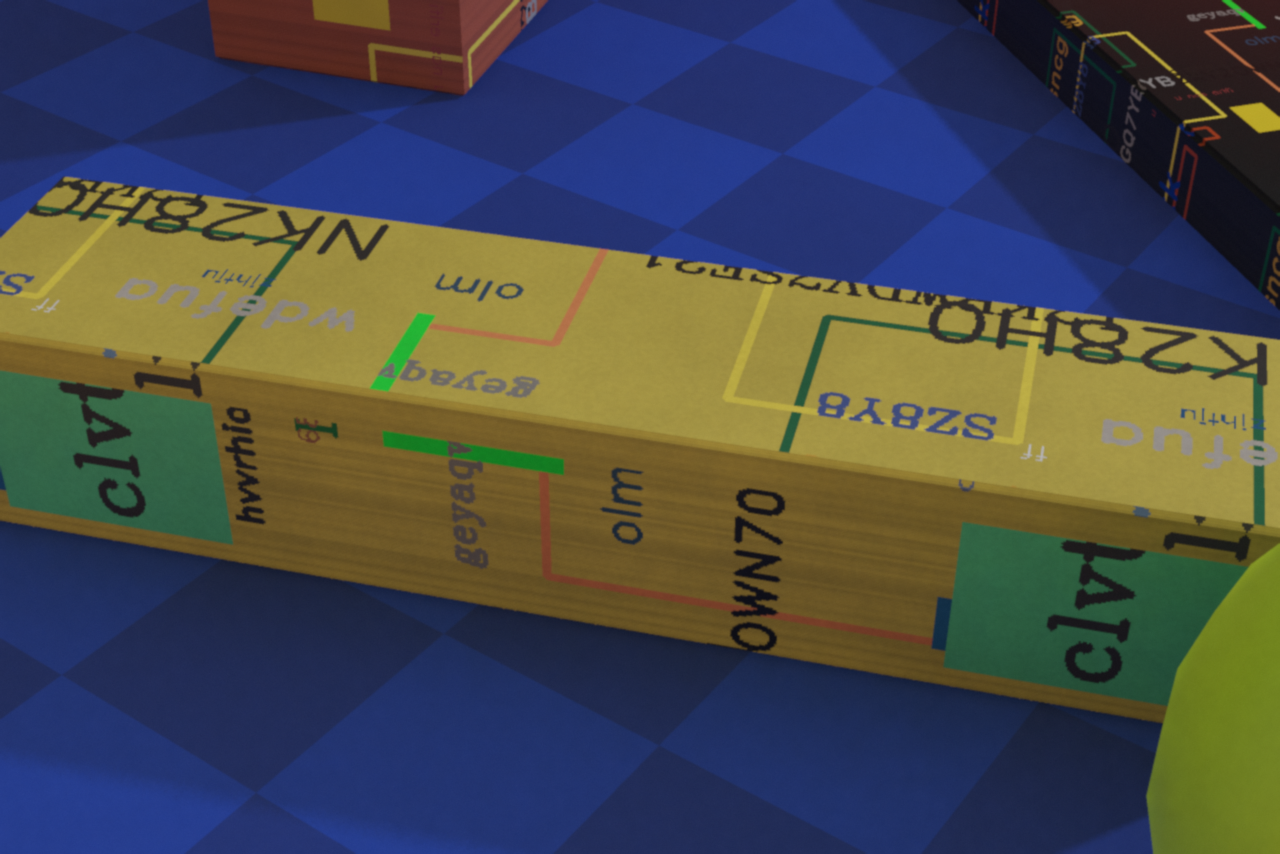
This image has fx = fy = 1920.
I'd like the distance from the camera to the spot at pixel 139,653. 27.0 centimetres
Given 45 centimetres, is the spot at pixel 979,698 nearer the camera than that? yes
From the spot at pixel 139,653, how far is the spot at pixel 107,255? 6.1 centimetres
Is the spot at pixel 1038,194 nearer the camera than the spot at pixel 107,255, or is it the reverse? the spot at pixel 107,255
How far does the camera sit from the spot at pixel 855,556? 25.5 centimetres
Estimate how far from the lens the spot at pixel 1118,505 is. 24.1 centimetres
